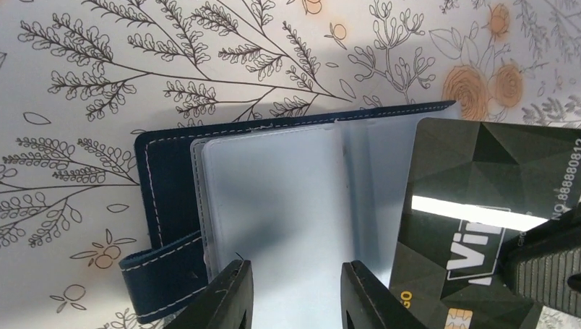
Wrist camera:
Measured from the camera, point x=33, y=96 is 3.8 inches away.
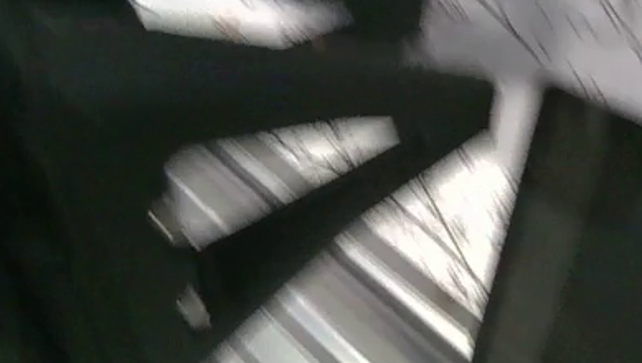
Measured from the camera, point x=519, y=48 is 5.8 inches away.
